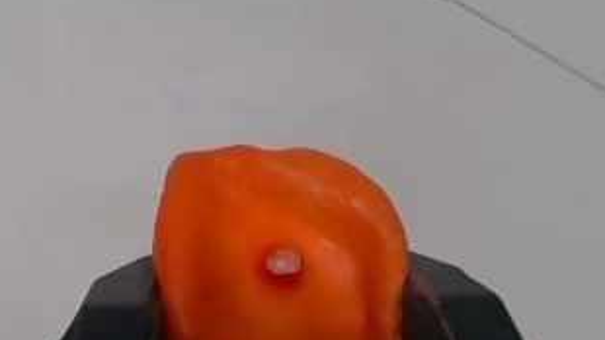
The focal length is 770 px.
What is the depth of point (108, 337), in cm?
7.0
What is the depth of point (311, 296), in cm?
7.6
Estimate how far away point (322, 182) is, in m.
0.084
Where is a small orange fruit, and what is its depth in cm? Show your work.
Position in the image: (280, 208)
Edges: (165, 311), (401, 323)
Span in pixels = √((401 - 165)² + (323 - 311)²) = 236 px
Physical span ≈ 2.4 cm
Distance from the camera = focal length × physical span / span in pixels = 770 × 2.4 / 236 = 7.8 cm
